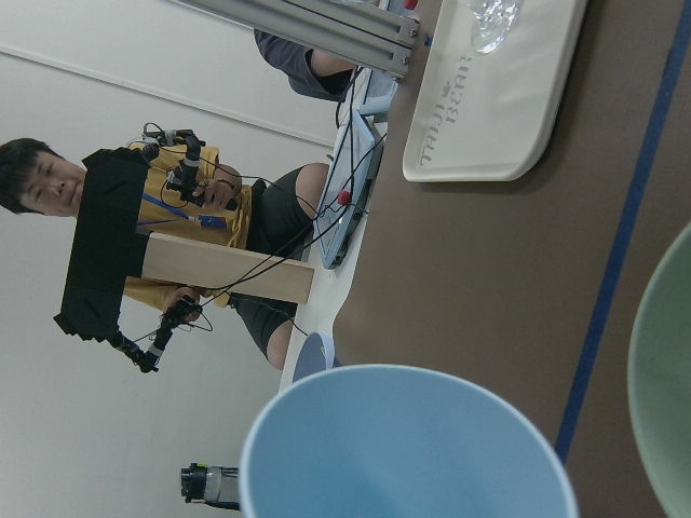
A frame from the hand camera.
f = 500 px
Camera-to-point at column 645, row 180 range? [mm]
239

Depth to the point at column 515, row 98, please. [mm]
334

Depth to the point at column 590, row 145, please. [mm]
272

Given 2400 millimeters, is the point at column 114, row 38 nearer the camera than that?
Yep

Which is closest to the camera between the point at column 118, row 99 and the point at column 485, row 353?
point at column 485, row 353

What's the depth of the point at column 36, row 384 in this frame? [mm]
1917

